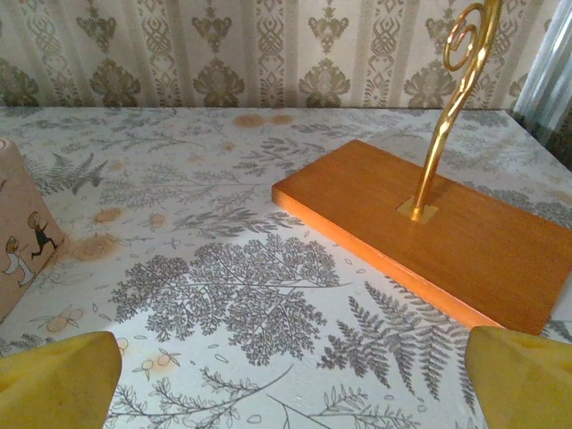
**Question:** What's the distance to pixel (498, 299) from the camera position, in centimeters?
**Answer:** It's 21.4 cm away.

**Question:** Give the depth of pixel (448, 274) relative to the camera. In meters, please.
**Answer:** Approximately 0.229 m.

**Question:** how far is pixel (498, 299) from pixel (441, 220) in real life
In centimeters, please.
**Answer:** They're about 7.5 cm apart.

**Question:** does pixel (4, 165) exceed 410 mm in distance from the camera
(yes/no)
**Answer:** No.

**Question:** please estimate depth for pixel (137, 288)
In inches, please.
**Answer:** Pixel (137, 288) sits about 9.5 in away.

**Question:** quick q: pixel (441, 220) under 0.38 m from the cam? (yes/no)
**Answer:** Yes.

